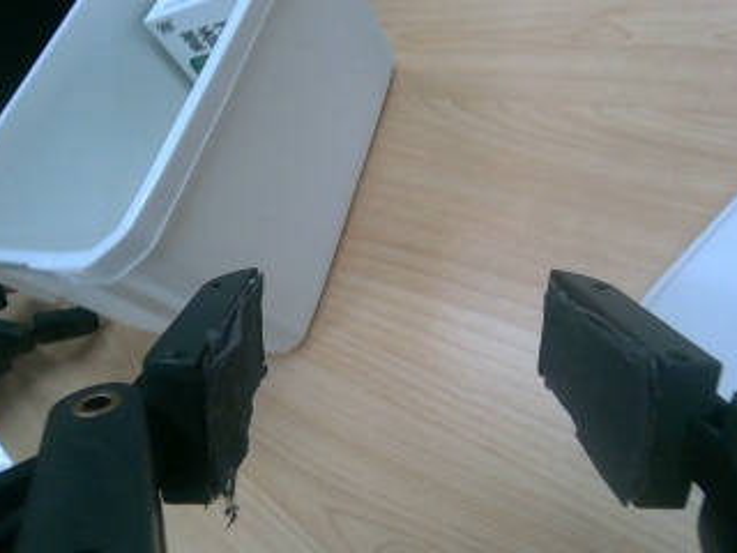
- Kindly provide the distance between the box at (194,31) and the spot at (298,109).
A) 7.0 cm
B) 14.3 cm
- B
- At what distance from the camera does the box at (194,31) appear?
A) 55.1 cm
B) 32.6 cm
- B
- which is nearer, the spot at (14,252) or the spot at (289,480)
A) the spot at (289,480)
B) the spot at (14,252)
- B
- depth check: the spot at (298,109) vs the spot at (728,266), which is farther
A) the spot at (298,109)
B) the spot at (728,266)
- A
